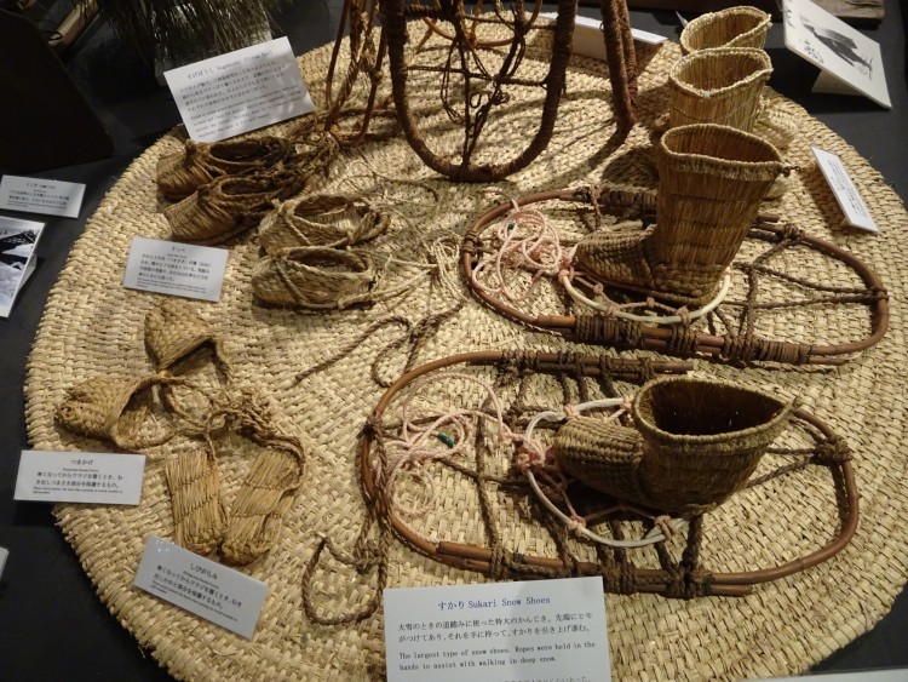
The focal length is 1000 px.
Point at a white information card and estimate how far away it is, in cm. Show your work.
Pixel: (240, 91)
Edges: (177, 104), (302, 78)
Size in the image = √((302 - 177)² + (104 - 78)²) = 128 px
Real size ≈ 25.2 cm
Distance = focal length · real size / size in the image = 1000 · 25.2 / 128 = 196.9 cm
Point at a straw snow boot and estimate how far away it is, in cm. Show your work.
Pixel: (676, 445)
Edges: (562, 466), (787, 420)
Size in the image = √((787 - 562)² + (466 - 420)²) = 230 px
Real size ≈ 31.2 cm
Distance = focal length · real size / size in the image = 1000 · 31.2 / 230 = 135.7 cm
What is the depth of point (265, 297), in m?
1.704
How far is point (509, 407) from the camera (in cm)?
156.9
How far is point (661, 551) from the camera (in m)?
1.436
